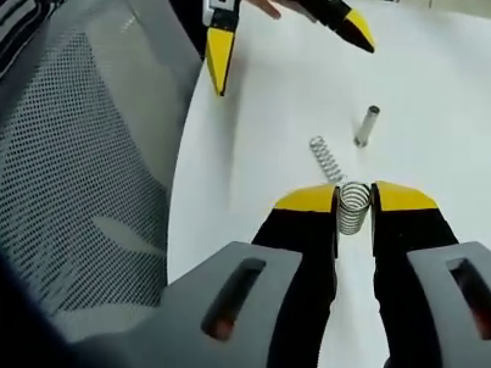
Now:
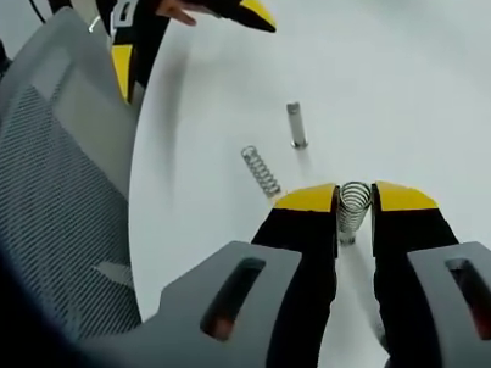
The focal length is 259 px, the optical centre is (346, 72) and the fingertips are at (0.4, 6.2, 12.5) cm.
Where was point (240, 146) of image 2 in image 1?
[309, 136]
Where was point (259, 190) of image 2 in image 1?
[322, 176]
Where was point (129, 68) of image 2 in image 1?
[227, 58]
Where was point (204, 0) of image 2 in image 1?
[302, 0]
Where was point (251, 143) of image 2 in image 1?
[319, 134]
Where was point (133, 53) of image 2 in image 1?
[231, 41]
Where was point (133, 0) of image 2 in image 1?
out of view
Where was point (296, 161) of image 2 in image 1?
[356, 156]
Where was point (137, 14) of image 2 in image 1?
out of view
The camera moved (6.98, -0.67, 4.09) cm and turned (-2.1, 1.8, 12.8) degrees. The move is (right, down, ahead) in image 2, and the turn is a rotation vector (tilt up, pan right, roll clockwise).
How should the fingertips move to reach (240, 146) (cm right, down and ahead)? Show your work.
Same point in image 1: (309, 136)
Lens distortion: too large to triangulate
Estimated depth ≈ 23.8 cm
Right of the camera ≈ -10.7 cm
Down from the camera ≈ 7.5 cm
From the fingertips = (right, down, depth) - fingertips = (-10.7, 7.5, 23.8) - (0.4, 6.2, 12.5) = (-11.1, 1.3, 11.3) cm
Is that point where the fingertips would close? no
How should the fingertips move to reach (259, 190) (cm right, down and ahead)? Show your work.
Same point in image 1: (322, 176)
Lens distortion: too large to triangulate
Estimated depth ≈ 20.6 cm
Right of the camera ≈ -7.8 cm
Down from the camera ≈ 10.6 cm
From the fingertips = (right, down, depth) - fingertips = (-7.8, 10.6, 20.6) - (0.4, 6.2, 12.5) = (-8.2, 4.4, 8.1) cm
Is that point where the fingertips would close? no
